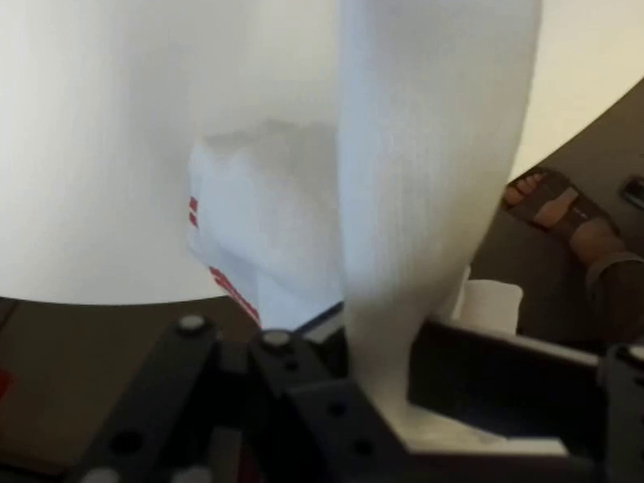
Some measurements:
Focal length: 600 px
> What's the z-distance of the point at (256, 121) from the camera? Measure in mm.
389 mm
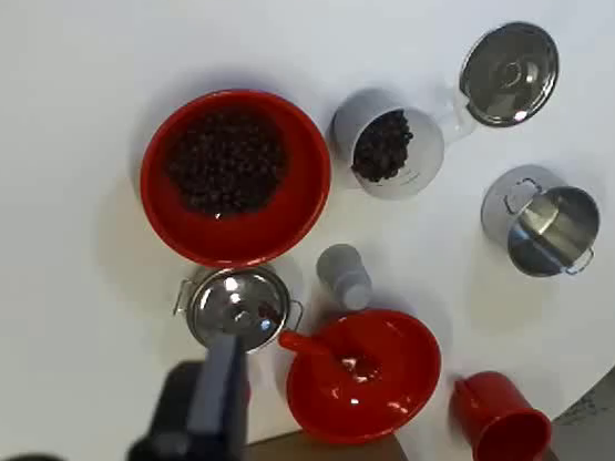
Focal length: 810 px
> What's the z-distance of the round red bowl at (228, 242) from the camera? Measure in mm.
723 mm
